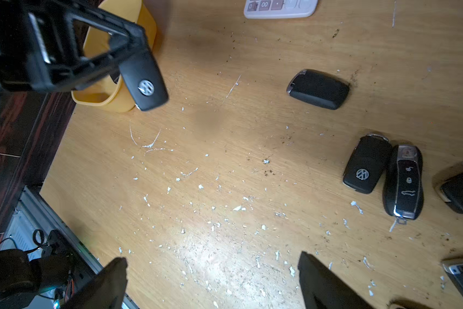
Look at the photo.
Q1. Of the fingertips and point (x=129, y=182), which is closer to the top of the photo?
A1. Point (x=129, y=182) is closer to the top edge than the fingertips.

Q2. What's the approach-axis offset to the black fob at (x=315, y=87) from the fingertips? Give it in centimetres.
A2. Close to 20.9 cm.

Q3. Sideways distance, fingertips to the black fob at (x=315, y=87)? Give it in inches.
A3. I'd say 5.8 in right.

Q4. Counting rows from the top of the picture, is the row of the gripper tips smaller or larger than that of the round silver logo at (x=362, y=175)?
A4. The row number is larger for the gripper tips.

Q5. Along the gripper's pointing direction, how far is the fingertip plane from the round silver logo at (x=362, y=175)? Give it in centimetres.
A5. Close to 12.6 cm.

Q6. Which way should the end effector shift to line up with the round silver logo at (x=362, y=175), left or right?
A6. Hmm, right.

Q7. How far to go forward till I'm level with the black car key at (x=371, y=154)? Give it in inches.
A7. Close to 5.3 in.

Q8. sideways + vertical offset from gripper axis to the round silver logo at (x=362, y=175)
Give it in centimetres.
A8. Move the gripper 18.1 cm right and 2.2 cm down.

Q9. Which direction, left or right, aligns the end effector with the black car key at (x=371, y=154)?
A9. The black car key at (x=371, y=154)? right.

